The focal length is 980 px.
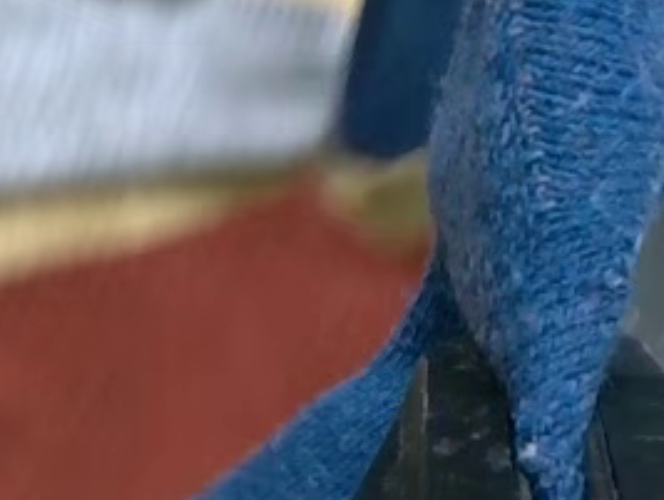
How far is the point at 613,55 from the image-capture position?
0.261 ft

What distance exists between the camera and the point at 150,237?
276mm

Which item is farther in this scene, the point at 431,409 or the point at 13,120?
the point at 13,120

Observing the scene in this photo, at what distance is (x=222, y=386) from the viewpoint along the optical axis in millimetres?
255

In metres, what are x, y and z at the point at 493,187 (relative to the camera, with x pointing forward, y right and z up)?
(0.078, 0.013, 0.005)

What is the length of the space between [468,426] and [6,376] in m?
0.191

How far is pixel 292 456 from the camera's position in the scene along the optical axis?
0.112m

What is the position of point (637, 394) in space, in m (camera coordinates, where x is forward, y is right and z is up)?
(0.073, 0.024, -0.011)

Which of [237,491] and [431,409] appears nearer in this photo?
[431,409]

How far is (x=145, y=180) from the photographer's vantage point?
0.952ft

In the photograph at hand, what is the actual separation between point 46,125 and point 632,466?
246 millimetres

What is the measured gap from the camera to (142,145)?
0.290 metres

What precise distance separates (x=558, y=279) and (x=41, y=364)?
0.193 metres

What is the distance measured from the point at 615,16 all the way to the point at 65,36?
0.247m

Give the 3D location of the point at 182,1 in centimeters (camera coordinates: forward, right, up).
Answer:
(31.8, -4.7, 8.0)

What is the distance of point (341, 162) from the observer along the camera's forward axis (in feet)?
0.994

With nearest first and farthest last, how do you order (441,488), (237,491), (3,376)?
(441,488)
(237,491)
(3,376)

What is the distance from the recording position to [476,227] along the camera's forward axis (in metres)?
0.081

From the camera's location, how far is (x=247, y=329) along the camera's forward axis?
26.5 cm

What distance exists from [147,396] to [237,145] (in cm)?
8.6

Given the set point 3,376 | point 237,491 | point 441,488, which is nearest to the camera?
point 441,488
